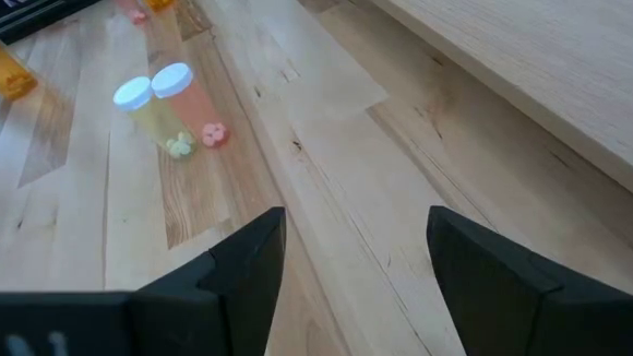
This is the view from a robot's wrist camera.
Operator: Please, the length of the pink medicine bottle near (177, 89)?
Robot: About 64 mm
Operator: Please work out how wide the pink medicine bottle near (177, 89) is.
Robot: About 24 mm
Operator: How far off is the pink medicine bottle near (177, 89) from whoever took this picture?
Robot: About 223 mm
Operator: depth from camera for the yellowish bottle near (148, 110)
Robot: About 238 mm
